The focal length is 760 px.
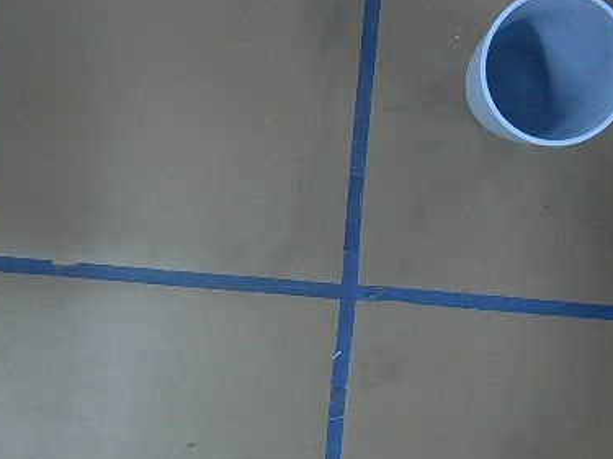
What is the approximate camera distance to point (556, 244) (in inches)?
19.35

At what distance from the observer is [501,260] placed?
0.493m

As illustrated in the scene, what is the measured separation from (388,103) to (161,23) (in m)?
0.152

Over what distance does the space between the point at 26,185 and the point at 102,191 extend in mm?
48

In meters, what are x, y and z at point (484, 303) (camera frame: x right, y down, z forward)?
(0.117, 0.048, 0.496)

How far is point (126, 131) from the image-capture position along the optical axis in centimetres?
49.3

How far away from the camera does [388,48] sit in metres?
0.484

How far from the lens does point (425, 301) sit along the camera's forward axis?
497mm

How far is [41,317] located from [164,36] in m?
0.198

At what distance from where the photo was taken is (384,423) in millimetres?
504

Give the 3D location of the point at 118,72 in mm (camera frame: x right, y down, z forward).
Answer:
(-119, -100, 490)

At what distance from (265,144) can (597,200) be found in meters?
0.219

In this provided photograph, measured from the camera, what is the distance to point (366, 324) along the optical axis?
499 millimetres

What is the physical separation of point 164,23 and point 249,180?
0.112 metres

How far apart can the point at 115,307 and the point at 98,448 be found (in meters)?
0.095

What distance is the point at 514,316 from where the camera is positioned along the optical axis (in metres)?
0.496

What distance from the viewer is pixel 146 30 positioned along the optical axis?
487 mm

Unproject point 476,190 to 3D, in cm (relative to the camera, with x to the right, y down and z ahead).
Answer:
(11.1, -2.6, 49.0)
